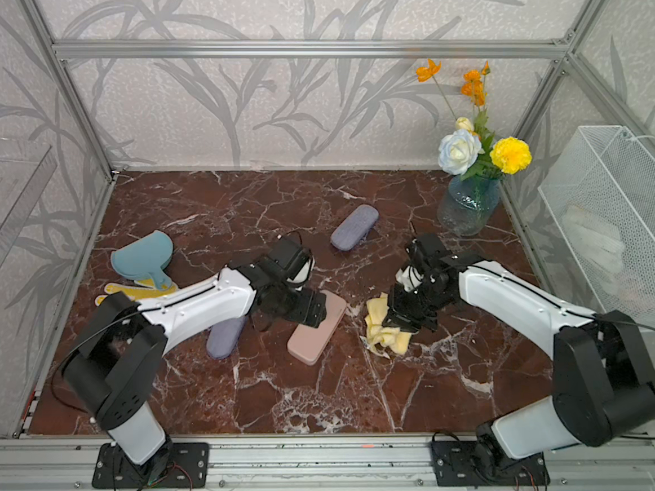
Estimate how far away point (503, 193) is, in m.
1.219
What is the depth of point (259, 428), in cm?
79.8
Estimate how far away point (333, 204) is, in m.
1.154
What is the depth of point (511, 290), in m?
0.561
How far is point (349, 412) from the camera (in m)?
0.813
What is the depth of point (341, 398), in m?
0.830
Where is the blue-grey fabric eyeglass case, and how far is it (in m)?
(223, 336), 0.877 m
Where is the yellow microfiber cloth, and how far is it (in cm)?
(379, 336), 81.6 cm
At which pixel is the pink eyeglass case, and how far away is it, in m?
(308, 343), 0.878 m
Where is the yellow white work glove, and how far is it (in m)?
(144, 288), 0.979 m
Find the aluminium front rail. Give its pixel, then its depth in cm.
(237, 468), 76.7 cm
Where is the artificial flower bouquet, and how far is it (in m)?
(490, 160), 0.861 m
